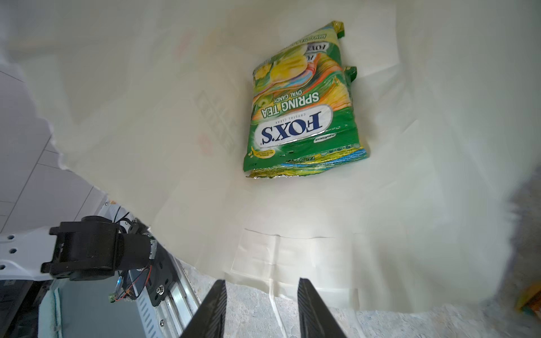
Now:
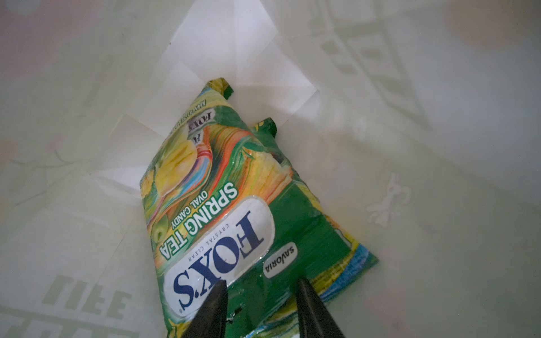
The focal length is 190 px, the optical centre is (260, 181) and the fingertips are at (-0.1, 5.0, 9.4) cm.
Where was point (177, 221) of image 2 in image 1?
[278, 100]
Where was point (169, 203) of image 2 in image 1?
[276, 88]
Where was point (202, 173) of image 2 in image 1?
[304, 80]
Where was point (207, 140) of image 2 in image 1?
[316, 61]
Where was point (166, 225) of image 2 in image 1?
[270, 99]
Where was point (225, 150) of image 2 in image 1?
[324, 73]
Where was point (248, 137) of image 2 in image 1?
[340, 71]
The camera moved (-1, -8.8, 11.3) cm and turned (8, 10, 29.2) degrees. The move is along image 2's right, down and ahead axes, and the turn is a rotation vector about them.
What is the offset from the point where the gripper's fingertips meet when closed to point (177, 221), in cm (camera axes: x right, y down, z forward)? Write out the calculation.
Match in image 1: (278, 100)
Lens distortion: small, but non-square pixels can throw off triangulation
Estimated depth ≈ 12.8 cm
Right of the camera ≈ -5.6 cm
Down from the camera ≈ 2.5 cm
From the fingertips = (right, down, depth) − fingertips = (-5.6, 2.5, 12.8) − (-0.1, 5.0, 9.4) = (-5.5, -2.5, 3.4) cm
Is that point where the fingertips would close? no
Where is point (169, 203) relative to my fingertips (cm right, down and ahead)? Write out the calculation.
Match in image 1: (276, 88)
Lens distortion: small, but non-square pixels can throw off triangulation
Estimated depth ≈ 13.5 cm
Right of the camera ≈ -6.4 cm
Down from the camera ≈ 1.4 cm
From the fingertips = (right, down, depth) − fingertips = (-6.4, 1.4, 13.5) − (-0.1, 5.0, 9.4) = (-6.3, -3.6, 4.1) cm
Is that point where the fingertips would close? no
